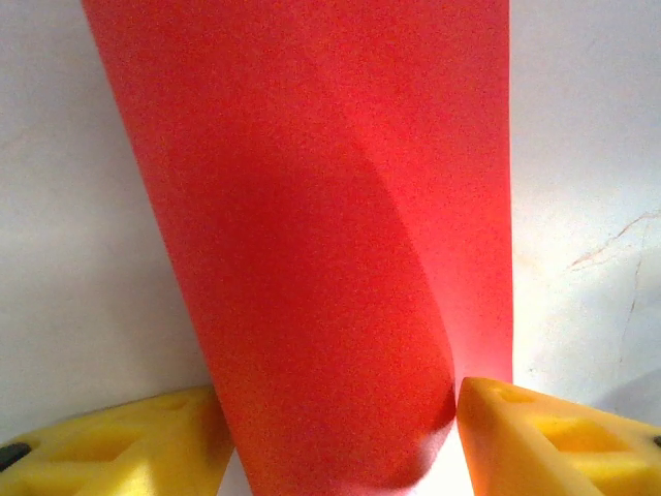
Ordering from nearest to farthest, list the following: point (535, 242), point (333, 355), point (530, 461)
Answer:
point (530, 461)
point (333, 355)
point (535, 242)

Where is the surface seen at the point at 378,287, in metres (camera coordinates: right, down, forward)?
(0.010, 0.008, 0.085)

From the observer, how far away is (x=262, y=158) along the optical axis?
0.070 meters

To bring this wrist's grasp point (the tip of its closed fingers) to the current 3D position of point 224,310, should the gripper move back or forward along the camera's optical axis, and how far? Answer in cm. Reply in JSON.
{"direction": "back", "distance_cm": 2.0}

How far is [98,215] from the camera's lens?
0.071m

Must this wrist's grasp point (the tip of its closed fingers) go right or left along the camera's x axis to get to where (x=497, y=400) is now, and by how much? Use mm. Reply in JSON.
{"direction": "right", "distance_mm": 30}

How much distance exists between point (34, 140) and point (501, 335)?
12.2cm

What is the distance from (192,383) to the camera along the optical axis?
0.087 metres

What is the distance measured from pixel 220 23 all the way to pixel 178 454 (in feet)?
0.238

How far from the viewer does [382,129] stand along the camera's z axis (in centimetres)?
8.2

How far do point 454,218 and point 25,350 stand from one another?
0.093 m

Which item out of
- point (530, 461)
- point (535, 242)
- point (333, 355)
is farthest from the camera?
point (535, 242)

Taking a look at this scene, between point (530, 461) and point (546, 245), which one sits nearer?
point (530, 461)

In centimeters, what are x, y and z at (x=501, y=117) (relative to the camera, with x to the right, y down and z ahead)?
(4.1, -3.2, 9.8)

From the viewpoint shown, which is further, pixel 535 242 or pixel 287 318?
pixel 535 242

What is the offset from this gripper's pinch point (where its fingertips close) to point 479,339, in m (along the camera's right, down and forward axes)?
(0.041, -0.009, 0.022)

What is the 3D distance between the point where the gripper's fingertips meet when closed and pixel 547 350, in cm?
8.3

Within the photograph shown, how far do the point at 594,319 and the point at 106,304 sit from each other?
0.151 m

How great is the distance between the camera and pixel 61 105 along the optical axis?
6.5 centimetres

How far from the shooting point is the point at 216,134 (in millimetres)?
66

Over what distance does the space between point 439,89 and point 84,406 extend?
9.8cm

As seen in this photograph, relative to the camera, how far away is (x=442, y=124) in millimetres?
90

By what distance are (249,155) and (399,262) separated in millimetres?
39

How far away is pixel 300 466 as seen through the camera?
0.084 metres

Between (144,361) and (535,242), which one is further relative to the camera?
(535,242)

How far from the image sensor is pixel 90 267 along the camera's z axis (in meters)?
0.073

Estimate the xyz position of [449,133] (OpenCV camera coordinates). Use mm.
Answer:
(27, -26, 92)
